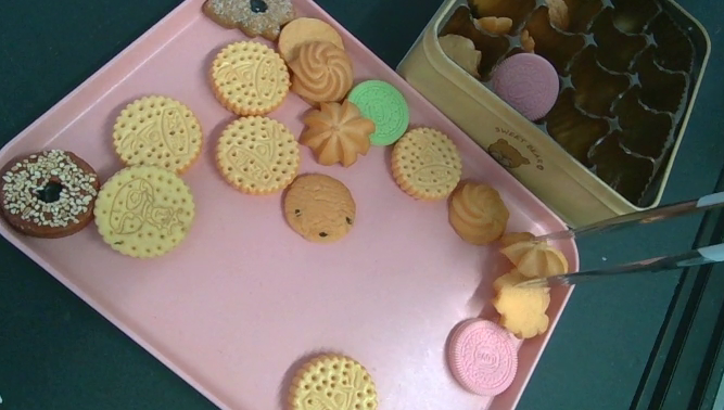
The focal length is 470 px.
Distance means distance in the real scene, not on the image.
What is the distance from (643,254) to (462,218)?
0.532 feet

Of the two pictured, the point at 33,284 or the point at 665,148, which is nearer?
the point at 33,284

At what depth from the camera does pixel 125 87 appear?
259mm

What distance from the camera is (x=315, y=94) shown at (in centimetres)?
28.7

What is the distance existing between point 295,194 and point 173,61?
0.353 ft

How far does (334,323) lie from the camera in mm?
270

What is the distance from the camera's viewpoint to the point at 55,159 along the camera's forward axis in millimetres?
225

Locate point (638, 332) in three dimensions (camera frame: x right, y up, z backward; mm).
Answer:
(196, -90, -343)

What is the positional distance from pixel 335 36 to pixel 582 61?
0.556ft

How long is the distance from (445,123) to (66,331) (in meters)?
0.248

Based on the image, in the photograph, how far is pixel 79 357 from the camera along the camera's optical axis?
0.227 m

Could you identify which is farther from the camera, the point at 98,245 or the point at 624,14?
the point at 624,14

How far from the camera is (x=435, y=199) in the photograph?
0.992ft

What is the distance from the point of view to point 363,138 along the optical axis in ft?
0.946

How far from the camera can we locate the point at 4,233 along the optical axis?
8.46 inches

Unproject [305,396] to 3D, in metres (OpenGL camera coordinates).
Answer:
(-0.029, -0.099, -0.246)

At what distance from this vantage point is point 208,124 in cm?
27.1

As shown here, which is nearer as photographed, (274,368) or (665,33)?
(274,368)

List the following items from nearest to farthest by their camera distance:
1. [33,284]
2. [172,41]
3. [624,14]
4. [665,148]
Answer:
[33,284] → [172,41] → [665,148] → [624,14]

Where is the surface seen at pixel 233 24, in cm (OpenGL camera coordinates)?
(-7.9, 11.1, -28.4)

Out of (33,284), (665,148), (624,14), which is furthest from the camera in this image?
(624,14)

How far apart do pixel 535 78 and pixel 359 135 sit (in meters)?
0.114

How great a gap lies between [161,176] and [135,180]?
0.50 inches
